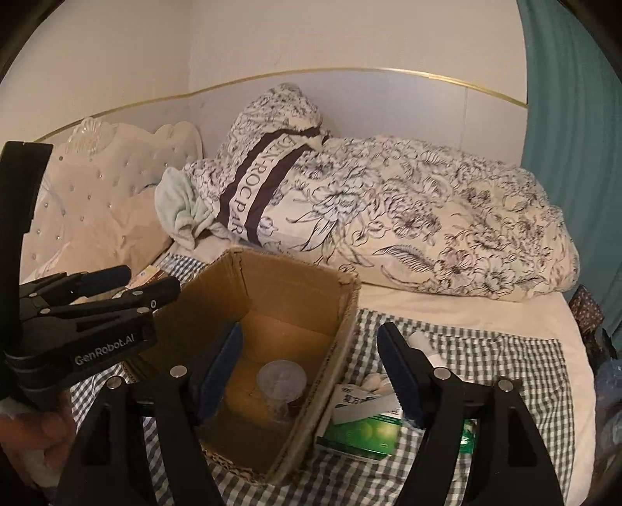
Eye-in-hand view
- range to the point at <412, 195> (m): 0.51
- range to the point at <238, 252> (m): 0.39
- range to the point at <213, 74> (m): 1.13
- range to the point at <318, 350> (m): 0.39
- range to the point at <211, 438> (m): 0.25
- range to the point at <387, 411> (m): 0.23
